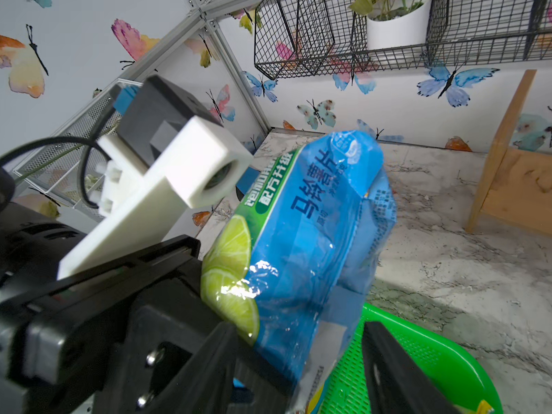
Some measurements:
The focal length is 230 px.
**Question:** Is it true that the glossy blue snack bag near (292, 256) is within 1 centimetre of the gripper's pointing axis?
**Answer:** No.

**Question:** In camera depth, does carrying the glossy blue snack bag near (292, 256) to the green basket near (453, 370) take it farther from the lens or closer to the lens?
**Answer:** farther

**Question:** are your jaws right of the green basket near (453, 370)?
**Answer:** No.

